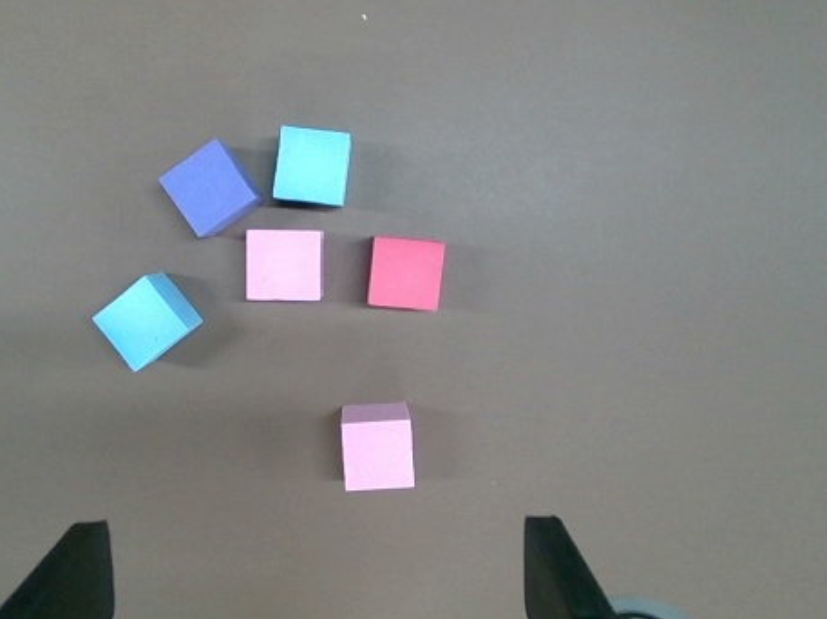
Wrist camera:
- Which way does the pink cube seen at (373, 428) have to go in the picture to reach the light blue block seen at (313, 156)? Up or down?
1: up
2: down
- 1
- Would the purple cube seen at (209, 187) need to be nudged right or left to be horizontally centred in the image?
1: right
2: left
- 1
- Which is it in the photo: is the pink cube seen at (373, 428) to the left or to the right of the purple cube seen at (209, 187)?
1: right
2: left
- 1
- Would the purple cube seen at (209, 187) be too wide for fingers opened to 4 centimetres?
1: Yes
2: No
- 1
- is the pink cube seen at (373, 428) too wide for a gripper opening of 10 centimetres?
1: Yes
2: No
- 2
